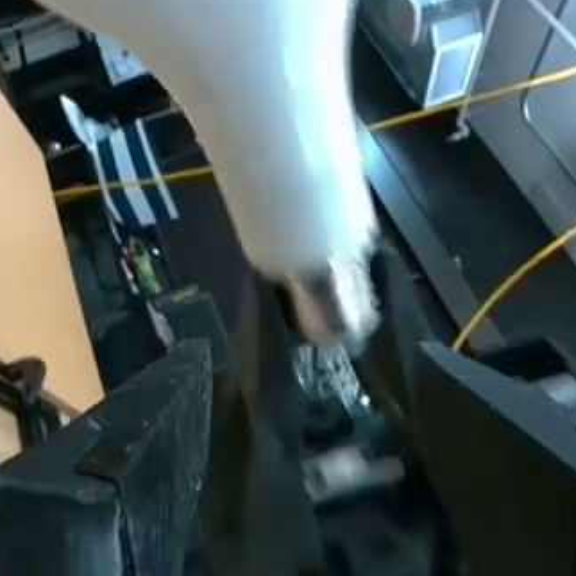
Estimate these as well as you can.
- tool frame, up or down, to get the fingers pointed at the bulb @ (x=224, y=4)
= up
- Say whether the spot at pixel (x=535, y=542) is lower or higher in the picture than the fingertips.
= lower
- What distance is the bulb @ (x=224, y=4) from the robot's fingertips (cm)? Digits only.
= 6.9
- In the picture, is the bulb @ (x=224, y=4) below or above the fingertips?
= above
